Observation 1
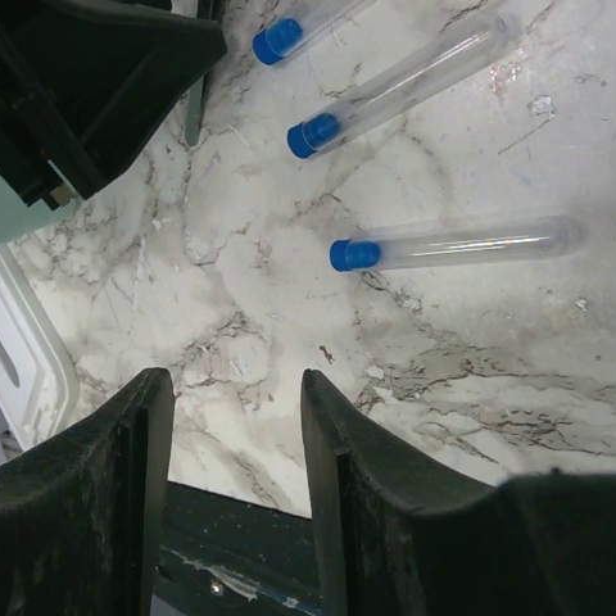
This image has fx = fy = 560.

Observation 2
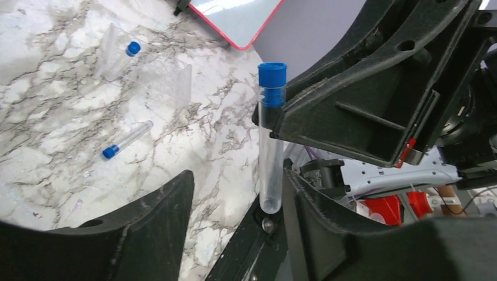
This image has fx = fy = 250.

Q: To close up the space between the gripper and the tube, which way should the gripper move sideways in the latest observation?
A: left
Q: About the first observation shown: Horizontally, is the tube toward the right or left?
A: right
